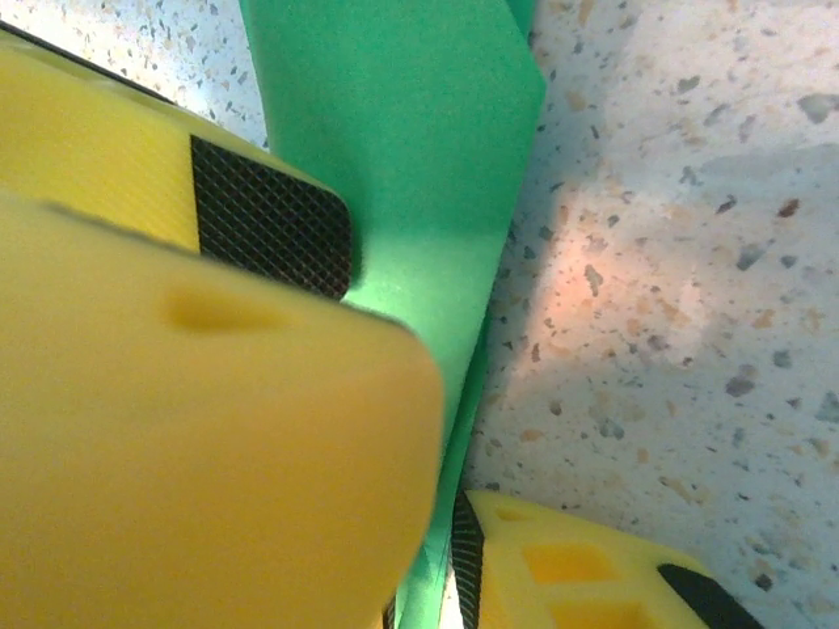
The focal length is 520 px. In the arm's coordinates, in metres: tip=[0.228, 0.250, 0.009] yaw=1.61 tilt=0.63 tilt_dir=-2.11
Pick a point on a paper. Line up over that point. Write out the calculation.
Paper: at (407, 144)
Going straight down, the gripper lands at: (433, 506)
Error right in the picture ~ 0.002 m
Error up in the picture ~ 0.062 m
Picture right, in the arm's axes = (cos(yaw), sin(yaw)) = (cos(1.61), sin(1.61)) = (-0.039, 0.999)
Picture up, in the arm's axes = (-sin(yaw), cos(yaw)) = (-0.999, -0.039)
Move = error right * picture right + error up * picture up = 0.002 * (-0.039, 0.999) + 0.062 * (-0.999, -0.039) = (-0.062, 0.000) m
New position = tip + move = (0.228, 0.250) + (-0.062, 0.000) = (0.166, 0.250) m
Distance to move = sqrt((-0.062)**2 + 0.000**2) = 0.062 m
Lined up already (within 0.02 m)? 0.062 >= 0.02, so no
